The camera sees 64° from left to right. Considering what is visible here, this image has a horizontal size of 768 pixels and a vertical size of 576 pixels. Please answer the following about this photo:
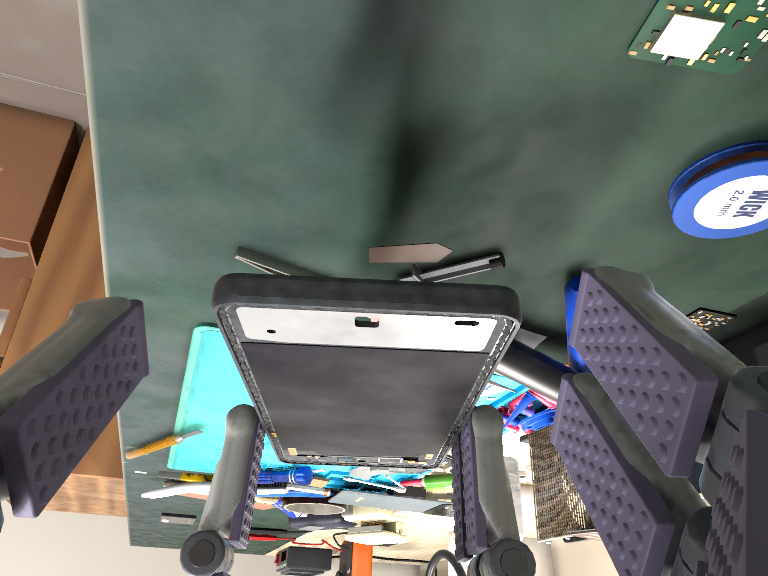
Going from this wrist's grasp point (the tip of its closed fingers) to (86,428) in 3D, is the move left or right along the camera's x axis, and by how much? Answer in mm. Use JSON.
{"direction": "left", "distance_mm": 48}

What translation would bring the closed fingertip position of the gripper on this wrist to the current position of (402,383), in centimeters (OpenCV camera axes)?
(1.1, 1.2, 5.6)

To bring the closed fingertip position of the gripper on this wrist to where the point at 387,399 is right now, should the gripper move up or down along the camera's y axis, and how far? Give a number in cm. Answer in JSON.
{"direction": "down", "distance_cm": 1.9}

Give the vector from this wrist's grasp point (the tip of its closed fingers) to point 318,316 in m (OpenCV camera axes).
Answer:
(-0.010, -0.010, 0.017)

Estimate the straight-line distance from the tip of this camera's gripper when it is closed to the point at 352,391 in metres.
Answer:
0.065

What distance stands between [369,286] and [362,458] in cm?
15.1

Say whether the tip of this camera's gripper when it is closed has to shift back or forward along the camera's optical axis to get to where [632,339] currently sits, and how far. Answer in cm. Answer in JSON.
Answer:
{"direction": "back", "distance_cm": 2.3}

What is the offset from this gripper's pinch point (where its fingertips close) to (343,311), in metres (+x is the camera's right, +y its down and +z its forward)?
(-0.004, -0.011, 0.014)

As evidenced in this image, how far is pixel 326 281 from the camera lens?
14.2 centimetres

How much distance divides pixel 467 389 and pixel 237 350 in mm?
71

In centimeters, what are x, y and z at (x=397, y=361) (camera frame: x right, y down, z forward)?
(0.4, 2.0, 16.9)

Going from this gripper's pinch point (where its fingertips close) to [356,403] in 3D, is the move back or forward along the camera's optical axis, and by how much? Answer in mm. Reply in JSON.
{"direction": "forward", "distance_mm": 74}

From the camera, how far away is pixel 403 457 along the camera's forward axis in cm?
27.3

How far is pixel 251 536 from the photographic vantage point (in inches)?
41.79

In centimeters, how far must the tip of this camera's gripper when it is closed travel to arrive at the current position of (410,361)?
4.2

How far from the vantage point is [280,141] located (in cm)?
20.3

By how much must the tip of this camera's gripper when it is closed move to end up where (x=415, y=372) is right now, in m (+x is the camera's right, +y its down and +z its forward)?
(0.015, 0.007, 0.047)

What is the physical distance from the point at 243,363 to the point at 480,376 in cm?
6.8

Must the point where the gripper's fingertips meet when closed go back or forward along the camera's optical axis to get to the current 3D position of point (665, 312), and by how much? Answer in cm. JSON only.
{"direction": "back", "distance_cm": 2.1}

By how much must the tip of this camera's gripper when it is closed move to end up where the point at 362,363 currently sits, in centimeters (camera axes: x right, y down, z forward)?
(0.0, 0.4, 4.2)
